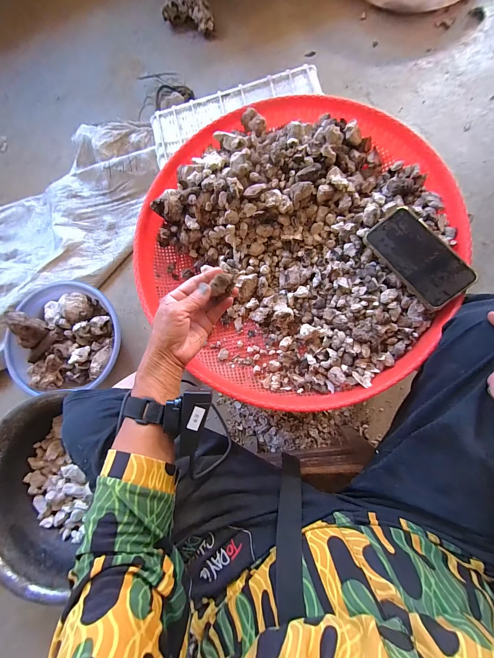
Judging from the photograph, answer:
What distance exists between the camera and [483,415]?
0.308m

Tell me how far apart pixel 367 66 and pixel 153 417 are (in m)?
1.129

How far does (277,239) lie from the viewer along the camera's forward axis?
0.467 m

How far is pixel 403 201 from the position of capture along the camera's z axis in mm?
450

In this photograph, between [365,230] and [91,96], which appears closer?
[365,230]

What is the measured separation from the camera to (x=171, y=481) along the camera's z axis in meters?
0.308

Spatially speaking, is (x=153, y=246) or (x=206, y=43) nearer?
(x=153, y=246)

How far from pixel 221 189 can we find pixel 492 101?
908 millimetres

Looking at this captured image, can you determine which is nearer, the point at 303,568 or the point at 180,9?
the point at 303,568

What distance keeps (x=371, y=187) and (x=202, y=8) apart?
91.3 cm

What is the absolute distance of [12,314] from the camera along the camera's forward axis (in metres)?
0.683

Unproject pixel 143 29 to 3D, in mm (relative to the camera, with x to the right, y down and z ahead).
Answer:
(-336, -970, 900)

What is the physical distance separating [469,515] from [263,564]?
0.795 ft

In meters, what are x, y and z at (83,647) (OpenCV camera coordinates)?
(-0.108, 0.210, 0.183)

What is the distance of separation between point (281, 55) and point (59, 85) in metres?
0.713

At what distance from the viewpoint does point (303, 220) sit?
0.461m

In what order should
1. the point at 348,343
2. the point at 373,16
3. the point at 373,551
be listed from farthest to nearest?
the point at 373,16 → the point at 348,343 → the point at 373,551

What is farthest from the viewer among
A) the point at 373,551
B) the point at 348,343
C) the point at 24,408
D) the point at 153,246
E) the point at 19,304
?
the point at 19,304

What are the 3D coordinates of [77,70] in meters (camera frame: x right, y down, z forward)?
(-0.539, -0.825, 0.887)

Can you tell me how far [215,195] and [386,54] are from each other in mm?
873

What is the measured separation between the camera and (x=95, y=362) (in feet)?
2.390

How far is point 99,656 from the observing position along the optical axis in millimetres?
178

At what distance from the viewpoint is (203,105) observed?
0.552 meters
